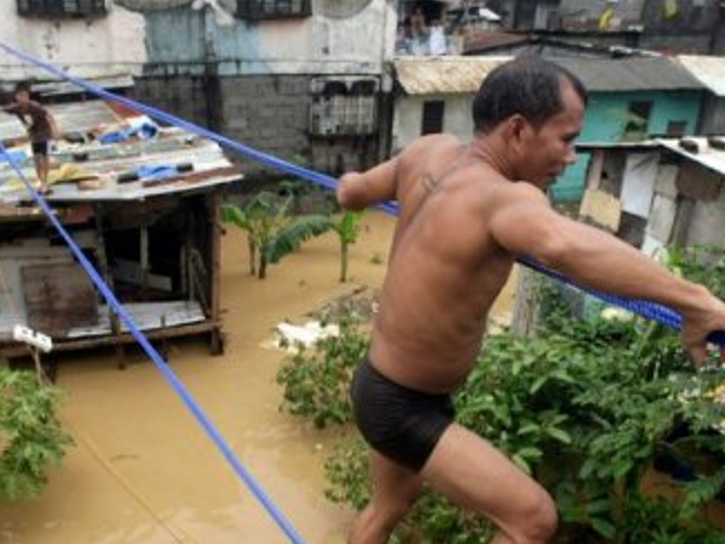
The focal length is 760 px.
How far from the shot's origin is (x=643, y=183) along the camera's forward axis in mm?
10014

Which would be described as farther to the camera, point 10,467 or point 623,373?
point 10,467

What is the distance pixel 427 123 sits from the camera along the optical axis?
16.4 metres

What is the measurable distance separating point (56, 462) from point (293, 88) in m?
10.3

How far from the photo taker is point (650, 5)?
78.4ft

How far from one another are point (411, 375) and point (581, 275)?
2.27ft

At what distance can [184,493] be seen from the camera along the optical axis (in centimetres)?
729

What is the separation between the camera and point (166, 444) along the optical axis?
26.4 feet

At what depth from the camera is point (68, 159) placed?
31.8 feet

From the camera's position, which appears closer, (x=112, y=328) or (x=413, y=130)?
(x=112, y=328)

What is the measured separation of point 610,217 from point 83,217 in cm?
692

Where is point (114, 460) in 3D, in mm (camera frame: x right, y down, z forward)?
(-2580, 1964, 7692)

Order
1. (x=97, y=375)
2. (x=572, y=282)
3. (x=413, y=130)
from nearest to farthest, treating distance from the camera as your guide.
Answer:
(x=572, y=282), (x=97, y=375), (x=413, y=130)

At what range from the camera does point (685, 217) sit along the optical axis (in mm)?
9349

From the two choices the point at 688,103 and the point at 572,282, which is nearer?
the point at 572,282

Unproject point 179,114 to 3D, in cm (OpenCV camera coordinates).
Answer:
(-349, -296, 1461)

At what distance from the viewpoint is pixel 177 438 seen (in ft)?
26.8

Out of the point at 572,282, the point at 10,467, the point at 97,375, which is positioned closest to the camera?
the point at 572,282

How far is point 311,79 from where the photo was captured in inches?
604

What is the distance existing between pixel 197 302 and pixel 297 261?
3526mm

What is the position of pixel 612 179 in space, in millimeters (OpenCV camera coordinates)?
(3405, -1243, 10622)

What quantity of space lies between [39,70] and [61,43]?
0.62 m

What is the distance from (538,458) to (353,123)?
1158cm
